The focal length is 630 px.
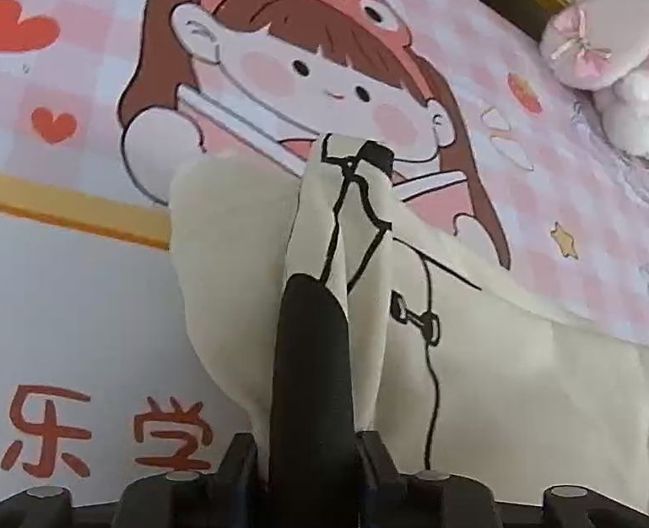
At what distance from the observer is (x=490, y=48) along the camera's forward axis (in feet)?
1.466

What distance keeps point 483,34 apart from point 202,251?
1.248ft

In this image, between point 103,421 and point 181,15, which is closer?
point 103,421

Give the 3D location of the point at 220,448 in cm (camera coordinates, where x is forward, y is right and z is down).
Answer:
(17.5, -3.0, 5.3)

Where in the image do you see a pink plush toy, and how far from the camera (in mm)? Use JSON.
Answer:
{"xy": [644, 70], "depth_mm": 472}

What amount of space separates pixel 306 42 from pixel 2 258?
0.645ft

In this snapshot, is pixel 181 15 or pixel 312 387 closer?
pixel 312 387

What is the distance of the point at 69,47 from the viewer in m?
0.215

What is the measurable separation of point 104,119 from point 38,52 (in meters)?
0.038

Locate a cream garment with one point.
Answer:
(543, 390)

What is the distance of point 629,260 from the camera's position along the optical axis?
1.368ft

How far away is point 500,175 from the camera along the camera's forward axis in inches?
13.87

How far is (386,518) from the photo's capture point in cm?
9.9

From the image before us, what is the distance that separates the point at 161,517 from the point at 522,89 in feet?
1.424

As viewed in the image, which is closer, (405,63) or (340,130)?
(340,130)

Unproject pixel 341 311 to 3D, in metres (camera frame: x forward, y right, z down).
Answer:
(0.148, 0.004, 0.011)

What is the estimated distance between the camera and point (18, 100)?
0.191m

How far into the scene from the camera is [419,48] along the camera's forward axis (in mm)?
373

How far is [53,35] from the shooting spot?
213 mm
